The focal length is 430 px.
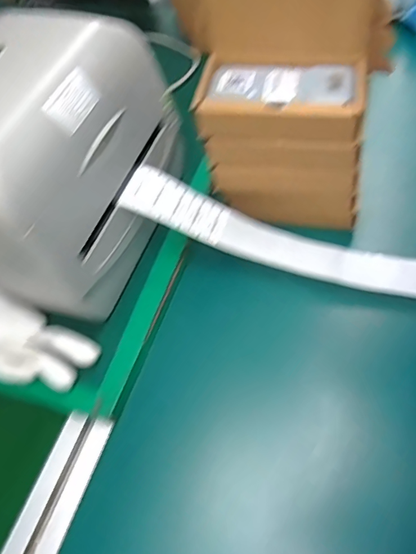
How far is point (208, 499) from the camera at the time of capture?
1.544 ft

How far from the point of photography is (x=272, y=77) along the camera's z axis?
36.3 centimetres

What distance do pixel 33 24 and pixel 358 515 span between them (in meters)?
0.577

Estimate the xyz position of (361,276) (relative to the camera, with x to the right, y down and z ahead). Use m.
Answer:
(0.139, -0.001, 0.368)

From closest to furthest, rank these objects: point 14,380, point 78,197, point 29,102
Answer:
point 29,102
point 78,197
point 14,380

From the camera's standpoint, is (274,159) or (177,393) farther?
(177,393)

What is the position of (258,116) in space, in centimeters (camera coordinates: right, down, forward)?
(4.0, -12.6, 32.9)

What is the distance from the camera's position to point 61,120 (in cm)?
30.3

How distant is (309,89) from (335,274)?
0.516 feet

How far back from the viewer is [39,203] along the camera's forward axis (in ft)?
0.967

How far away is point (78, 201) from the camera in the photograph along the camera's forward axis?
32.6 cm

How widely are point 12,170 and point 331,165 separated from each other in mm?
235

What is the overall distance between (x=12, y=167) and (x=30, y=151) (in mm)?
18

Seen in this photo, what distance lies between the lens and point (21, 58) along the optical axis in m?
0.310

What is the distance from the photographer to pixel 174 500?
454 mm

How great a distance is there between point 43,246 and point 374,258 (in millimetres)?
277

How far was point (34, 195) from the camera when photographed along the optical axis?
29.2 centimetres

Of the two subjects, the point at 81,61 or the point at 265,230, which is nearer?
the point at 81,61

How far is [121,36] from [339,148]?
0.195m

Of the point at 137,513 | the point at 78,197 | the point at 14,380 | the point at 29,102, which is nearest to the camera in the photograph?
the point at 29,102

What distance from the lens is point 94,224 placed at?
0.344m

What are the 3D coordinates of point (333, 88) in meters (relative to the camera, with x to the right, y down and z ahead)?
(0.102, -0.153, 0.332)
